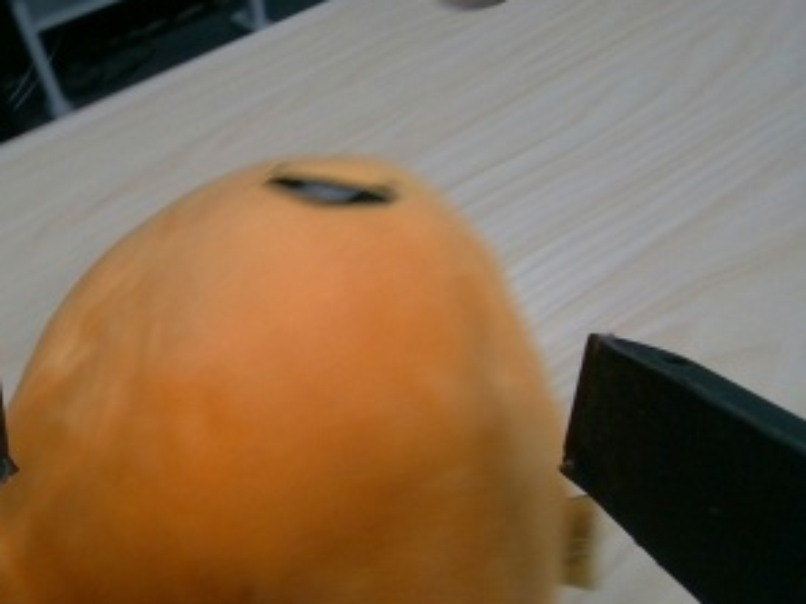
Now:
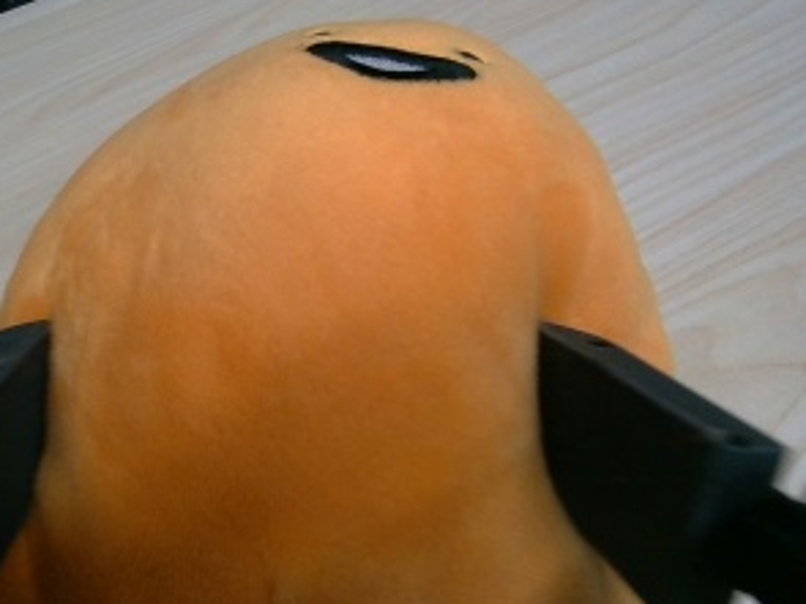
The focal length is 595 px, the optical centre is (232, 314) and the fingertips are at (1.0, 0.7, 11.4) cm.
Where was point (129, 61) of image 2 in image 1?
[118, 179]
